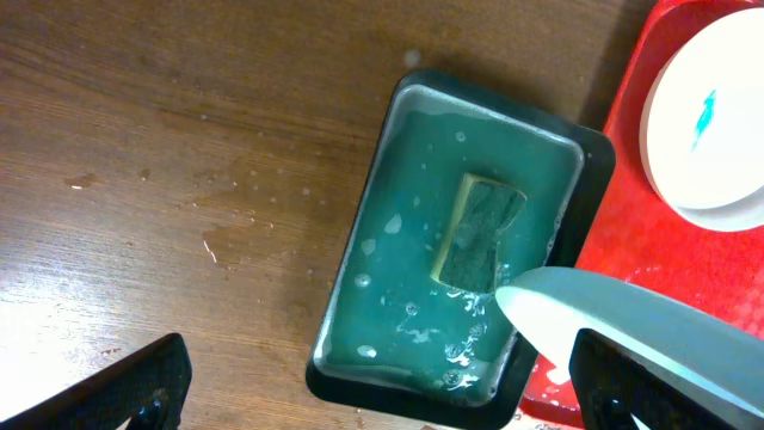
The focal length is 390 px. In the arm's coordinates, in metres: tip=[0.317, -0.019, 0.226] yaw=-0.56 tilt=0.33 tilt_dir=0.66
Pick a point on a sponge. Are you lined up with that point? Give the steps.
Sponge: pixel (479, 233)
Where the gripper would land: (350, 213)
Offset right in the picture ≈ 0.107 m
Offset up in the picture ≈ -0.014 m
Picture right, in the arm's axes = (cos(yaw), sin(yaw)) = (cos(-0.56), sin(-0.56)) = (0.847, -0.531)
Picture up, in the arm's axes = (-sin(yaw), cos(yaw)) = (0.531, 0.847)
Move = offset right × picture right + offset up × picture up = 0.107 × (0.847, -0.531) + (-0.014) × (0.531, 0.847) = (0.083, -0.069) m
Goal = tip + move = (0.317, -0.019) + (0.083, -0.069) = (0.400, -0.088) m
Distance to move = √(0.083² + (-0.069)²) = 0.108 m
Lined up (within 0.02 m)? 0.108 ≥ 0.02, so no
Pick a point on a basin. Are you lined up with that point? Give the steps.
Basin: pixel (394, 239)
Where the gripper would land: (350, 213)
Offset right in the picture ≈ 0.036 m
Offset up in the picture ≈ -0.022 m
Picture right, in the arm's axes = (cos(yaw), sin(yaw)) = (cos(-0.56), sin(-0.56)) = (0.847, -0.531)
Picture up, in the arm's axes = (-sin(yaw), cos(yaw)) = (0.531, 0.847)
Move = offset right × picture right + offset up × picture up = 0.036 × (0.847, -0.531) + (-0.022) × (0.531, 0.847) = (0.019, -0.038) m
Goal = tip + move = (0.317, -0.019) + (0.019, -0.038) = (0.336, -0.057) m
Distance to move = √(0.019² + (-0.038)²) = 0.042 m
Lined up (within 0.02 m)? 0.042 ≥ 0.02, so no
